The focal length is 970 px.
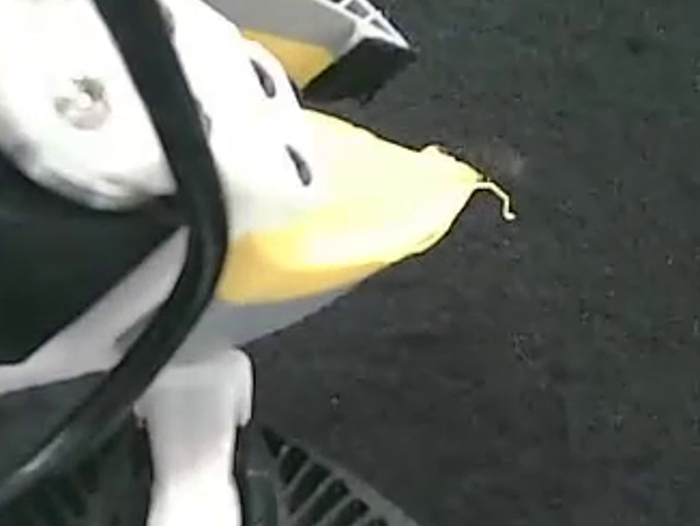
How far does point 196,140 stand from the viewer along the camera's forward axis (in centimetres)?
8.7

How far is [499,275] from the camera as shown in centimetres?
24.5

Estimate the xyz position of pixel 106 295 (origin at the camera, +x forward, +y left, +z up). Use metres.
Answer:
(0.097, 0.025, -0.003)

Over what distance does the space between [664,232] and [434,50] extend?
7.7cm

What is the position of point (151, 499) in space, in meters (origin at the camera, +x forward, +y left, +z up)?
(0.117, 0.024, -0.029)

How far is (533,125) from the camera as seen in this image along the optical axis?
0.266 m

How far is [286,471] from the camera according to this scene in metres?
0.117

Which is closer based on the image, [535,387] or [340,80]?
[340,80]

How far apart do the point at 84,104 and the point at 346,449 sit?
5.74 inches

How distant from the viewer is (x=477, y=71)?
26.9cm

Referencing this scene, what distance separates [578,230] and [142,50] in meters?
0.191

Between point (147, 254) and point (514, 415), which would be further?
point (514, 415)

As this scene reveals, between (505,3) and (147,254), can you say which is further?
(505,3)

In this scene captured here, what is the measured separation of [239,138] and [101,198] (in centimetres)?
1.7

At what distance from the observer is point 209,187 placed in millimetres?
90

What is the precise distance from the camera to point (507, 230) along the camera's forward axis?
251 millimetres

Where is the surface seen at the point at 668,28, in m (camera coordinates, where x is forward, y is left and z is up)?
(0.292, -0.090, 0.066)

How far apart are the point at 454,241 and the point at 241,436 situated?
13.0 centimetres

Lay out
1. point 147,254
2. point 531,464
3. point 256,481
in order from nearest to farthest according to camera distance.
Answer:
point 147,254 → point 256,481 → point 531,464

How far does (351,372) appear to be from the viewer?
0.737 ft

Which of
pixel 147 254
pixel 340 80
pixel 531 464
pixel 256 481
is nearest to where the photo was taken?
pixel 147 254

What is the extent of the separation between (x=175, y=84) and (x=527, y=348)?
0.556 feet

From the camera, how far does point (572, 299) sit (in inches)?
9.74
